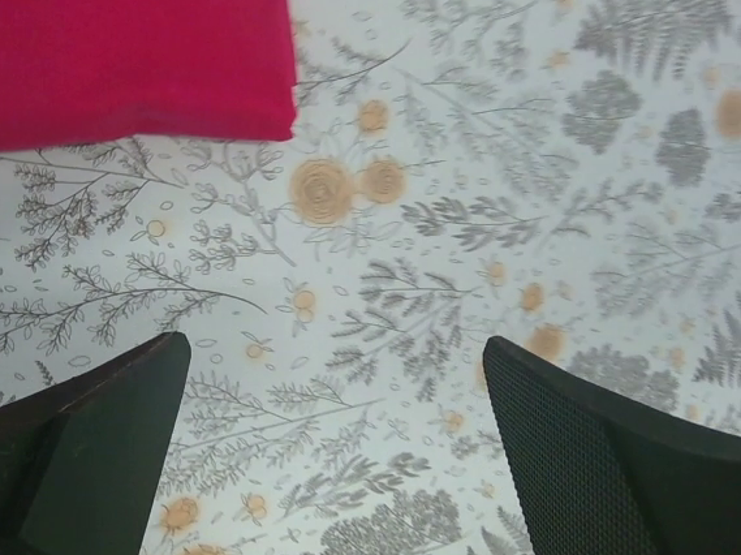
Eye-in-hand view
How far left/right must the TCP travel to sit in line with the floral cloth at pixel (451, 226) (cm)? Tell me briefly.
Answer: 7.6 centimetres right or so.
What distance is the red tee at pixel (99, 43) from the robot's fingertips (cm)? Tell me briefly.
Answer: Roughly 20.3 centimetres.
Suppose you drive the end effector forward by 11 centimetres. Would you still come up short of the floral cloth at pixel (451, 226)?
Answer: Yes
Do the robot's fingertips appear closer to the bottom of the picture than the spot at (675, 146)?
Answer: Yes.
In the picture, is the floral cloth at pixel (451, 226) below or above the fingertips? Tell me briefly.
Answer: In the picture, the floral cloth at pixel (451, 226) is above the fingertips.
